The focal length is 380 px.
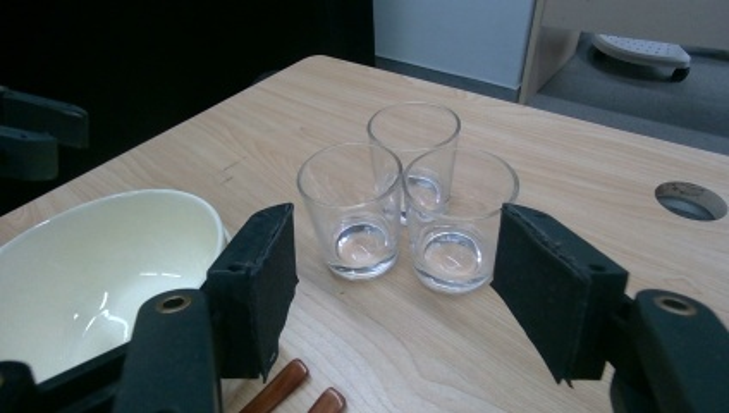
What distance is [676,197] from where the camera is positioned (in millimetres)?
324

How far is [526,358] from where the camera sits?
23.7 cm

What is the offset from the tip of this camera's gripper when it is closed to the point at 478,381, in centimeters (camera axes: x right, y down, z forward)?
(6.3, 10.2, 11.8)

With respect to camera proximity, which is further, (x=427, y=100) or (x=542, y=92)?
(x=542, y=92)

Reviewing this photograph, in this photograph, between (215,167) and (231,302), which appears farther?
(215,167)

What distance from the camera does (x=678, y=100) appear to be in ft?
4.685

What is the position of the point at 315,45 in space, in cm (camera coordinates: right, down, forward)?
(-20.9, -70.4, 163.2)

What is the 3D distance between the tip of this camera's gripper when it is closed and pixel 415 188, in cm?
16.2

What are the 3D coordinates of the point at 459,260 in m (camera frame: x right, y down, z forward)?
(0.064, 0.036, 0.247)

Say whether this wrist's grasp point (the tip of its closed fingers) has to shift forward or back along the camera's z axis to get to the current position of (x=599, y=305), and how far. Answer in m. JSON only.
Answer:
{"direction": "back", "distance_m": 0.045}

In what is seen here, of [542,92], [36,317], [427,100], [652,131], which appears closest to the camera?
[36,317]

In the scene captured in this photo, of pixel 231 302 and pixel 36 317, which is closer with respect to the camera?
pixel 231 302

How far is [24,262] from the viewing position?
7.82 inches

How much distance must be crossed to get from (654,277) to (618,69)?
1793mm

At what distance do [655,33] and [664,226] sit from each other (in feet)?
3.965

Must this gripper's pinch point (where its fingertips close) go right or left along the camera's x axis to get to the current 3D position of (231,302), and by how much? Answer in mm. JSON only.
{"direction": "left", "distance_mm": 33}

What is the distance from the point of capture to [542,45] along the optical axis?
1.450m

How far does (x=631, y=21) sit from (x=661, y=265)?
125.7cm

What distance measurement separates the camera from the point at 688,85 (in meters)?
1.496

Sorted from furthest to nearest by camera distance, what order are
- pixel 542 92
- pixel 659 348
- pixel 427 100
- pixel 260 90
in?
pixel 542 92 → pixel 260 90 → pixel 427 100 → pixel 659 348

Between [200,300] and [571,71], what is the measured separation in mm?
2000

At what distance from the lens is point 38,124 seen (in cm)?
21.5

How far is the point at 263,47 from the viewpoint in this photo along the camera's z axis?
1516mm

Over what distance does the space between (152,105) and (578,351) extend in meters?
1.495

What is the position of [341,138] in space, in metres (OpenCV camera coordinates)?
(-0.026, -0.080, 0.444)

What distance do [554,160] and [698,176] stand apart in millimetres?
121

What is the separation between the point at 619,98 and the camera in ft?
4.868
